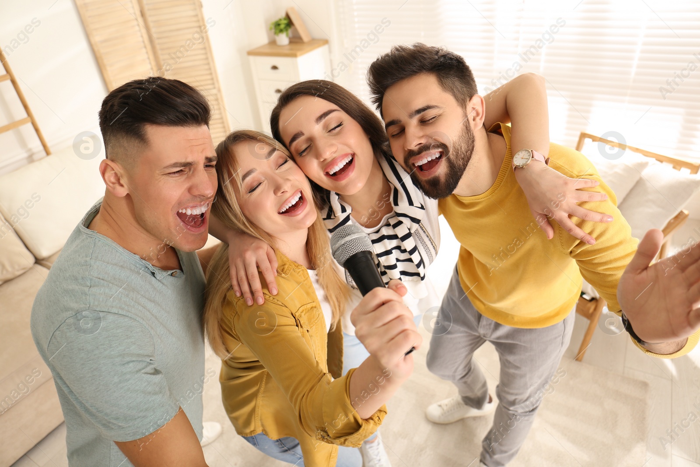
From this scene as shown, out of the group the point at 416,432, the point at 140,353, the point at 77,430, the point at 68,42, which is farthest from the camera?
the point at 68,42

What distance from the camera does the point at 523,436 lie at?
1.70m

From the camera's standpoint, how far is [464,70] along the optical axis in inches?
54.4

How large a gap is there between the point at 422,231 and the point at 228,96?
11.8 feet

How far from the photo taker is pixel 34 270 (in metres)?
2.46

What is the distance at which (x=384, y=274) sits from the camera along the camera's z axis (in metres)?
1.48

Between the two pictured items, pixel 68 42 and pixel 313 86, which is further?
pixel 68 42

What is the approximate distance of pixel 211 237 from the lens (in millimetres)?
2934

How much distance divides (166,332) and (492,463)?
1448 millimetres

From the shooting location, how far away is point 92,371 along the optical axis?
0.97m

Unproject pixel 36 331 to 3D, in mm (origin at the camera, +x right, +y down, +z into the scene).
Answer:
(-791, 248, 1069)

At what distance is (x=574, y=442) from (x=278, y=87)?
3690 mm

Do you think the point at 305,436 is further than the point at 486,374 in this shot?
No

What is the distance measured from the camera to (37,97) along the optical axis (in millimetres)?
2949

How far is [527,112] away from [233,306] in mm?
1056

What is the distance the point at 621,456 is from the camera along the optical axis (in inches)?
72.4

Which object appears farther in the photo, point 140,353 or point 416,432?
point 416,432

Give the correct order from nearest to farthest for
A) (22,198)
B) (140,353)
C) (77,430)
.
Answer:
(140,353), (77,430), (22,198)

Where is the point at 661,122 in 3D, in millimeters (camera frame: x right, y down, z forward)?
(2250, -802, 3062)

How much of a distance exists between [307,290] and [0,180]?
2.26 m

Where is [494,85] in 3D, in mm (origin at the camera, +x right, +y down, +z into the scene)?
(975, -997, 2861)

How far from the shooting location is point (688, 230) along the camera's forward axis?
3.10 metres

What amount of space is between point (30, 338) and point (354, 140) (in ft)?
6.24
